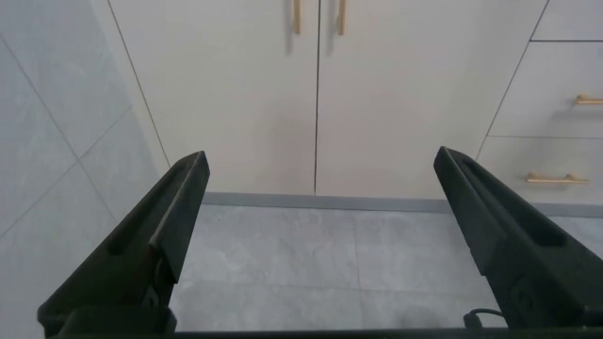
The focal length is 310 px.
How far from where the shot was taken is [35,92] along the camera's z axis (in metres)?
0.45

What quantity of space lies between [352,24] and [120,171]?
22.59 inches

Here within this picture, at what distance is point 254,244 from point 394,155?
0.46 m

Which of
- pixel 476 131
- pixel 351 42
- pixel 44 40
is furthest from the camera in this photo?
pixel 476 131

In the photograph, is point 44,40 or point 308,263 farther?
point 308,263

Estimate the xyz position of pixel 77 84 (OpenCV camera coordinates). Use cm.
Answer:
(-39.8, -16.1, 53.1)

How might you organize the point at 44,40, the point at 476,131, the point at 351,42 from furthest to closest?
the point at 476,131 > the point at 351,42 > the point at 44,40

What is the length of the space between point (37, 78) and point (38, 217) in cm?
21.4

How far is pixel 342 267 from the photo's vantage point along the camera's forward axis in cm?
82.0

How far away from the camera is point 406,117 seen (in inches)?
27.34

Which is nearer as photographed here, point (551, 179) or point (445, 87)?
point (445, 87)

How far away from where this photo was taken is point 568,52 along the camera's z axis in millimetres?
584

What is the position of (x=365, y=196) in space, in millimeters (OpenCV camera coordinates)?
(185, 64, 881)

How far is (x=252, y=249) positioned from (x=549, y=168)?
83.2 centimetres

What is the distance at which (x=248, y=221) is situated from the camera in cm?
94.8

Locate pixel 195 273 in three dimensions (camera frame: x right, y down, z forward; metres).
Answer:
(-0.282, 0.265, 0.806)

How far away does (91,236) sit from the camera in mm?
579

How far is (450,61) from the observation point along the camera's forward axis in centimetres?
60.3

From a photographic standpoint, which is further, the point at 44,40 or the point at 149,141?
the point at 149,141

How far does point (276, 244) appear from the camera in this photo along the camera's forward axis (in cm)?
88.1

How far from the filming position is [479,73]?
61.7cm

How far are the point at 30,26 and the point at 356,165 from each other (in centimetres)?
68.3

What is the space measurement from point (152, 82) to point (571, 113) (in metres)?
0.94
